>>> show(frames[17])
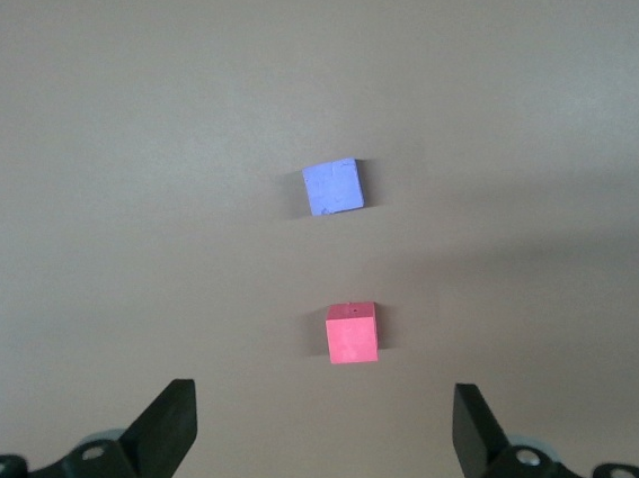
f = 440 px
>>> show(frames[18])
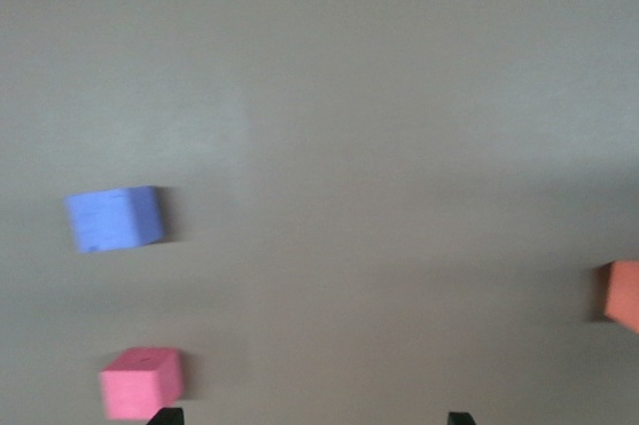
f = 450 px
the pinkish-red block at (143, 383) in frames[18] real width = 91 millimeters
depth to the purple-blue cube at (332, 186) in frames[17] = 514 millimeters
